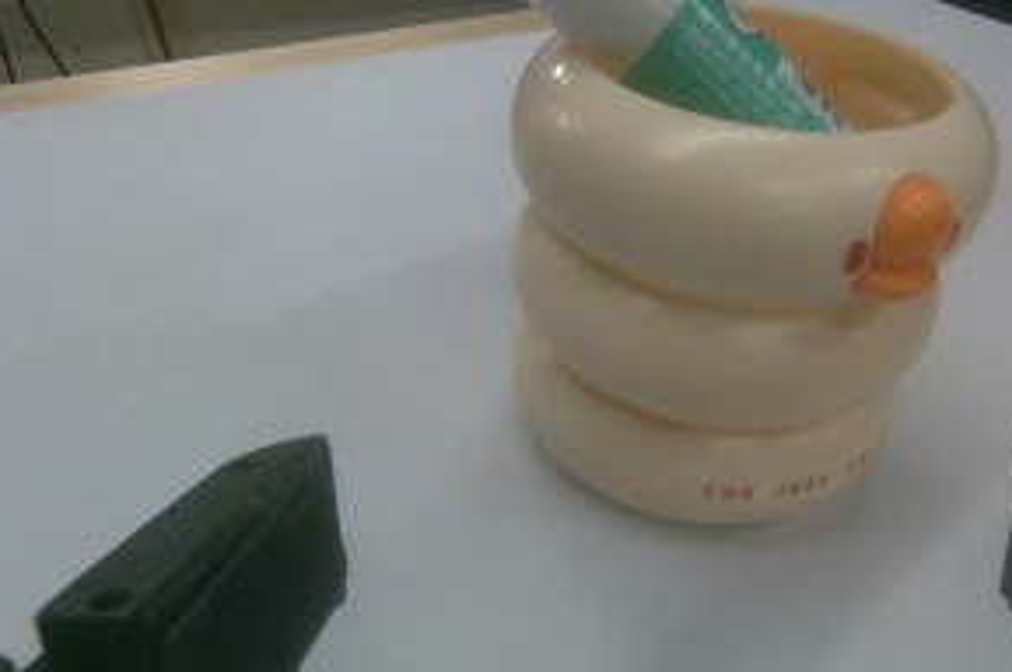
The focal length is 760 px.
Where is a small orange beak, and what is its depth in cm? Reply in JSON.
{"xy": [905, 239], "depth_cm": 12.8}
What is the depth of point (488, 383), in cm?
22.7
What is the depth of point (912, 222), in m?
0.13
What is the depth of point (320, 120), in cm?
34.8
